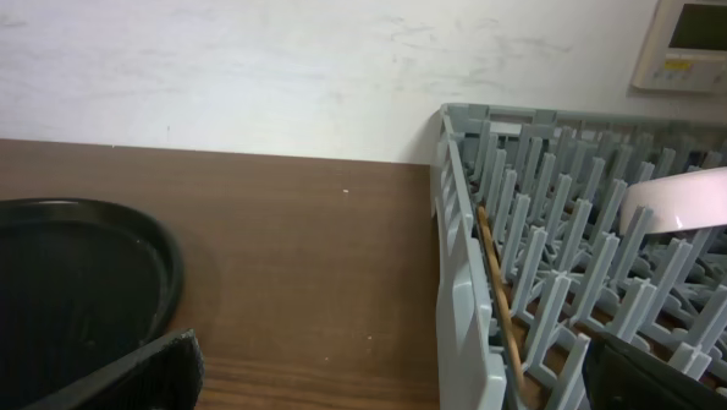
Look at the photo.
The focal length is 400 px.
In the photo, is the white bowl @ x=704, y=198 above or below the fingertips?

Above.

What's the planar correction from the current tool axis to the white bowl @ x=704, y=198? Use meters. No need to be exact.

Right: 0.27 meters, down: 0.06 meters.

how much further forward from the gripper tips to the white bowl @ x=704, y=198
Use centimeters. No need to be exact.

~23 centimeters.

